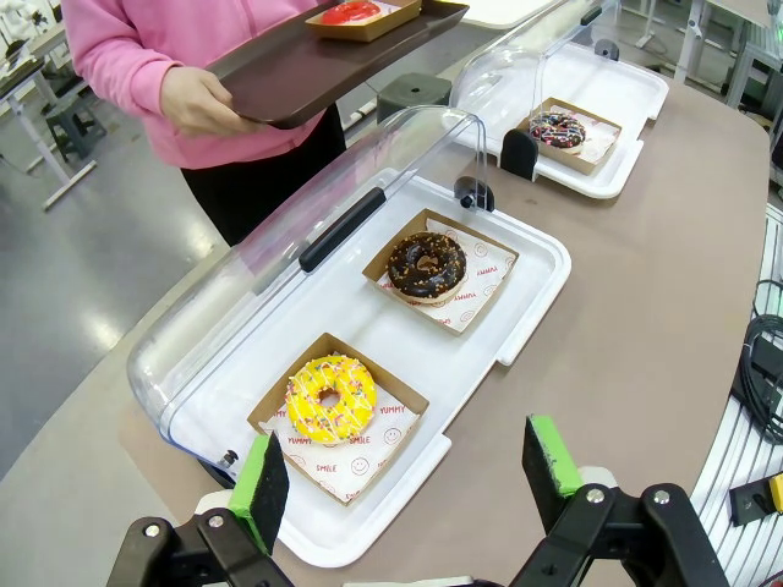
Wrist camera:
how wide the chocolate donut at pixel (x=428, y=263) is (cm)?
9.2 centimetres
gripper aperture needed for the yellow donut at pixel (x=333, y=424) (cm)?
9.0 centimetres
The yellow donut at pixel (x=333, y=424) or the brown cardboard box at pixel (x=575, y=162), which one's closer?
the yellow donut
camera to the white display tray at pixel (x=333, y=300) distance pls
Measure in cm.
52.9 centimetres
